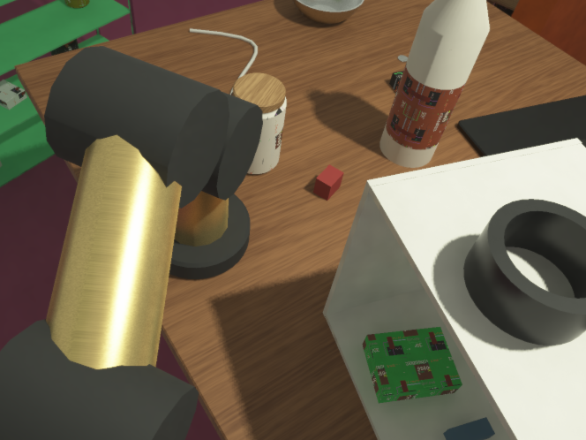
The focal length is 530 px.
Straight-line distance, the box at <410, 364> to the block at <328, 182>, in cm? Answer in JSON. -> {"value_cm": 28}
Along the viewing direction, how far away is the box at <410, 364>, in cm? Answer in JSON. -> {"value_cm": 61}
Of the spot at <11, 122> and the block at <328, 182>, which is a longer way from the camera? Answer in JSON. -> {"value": "spot at <11, 122>"}
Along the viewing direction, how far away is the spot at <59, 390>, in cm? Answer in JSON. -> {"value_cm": 33}
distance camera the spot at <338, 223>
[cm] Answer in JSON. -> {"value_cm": 76}
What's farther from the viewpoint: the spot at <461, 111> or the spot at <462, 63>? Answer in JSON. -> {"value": "spot at <461, 111>"}
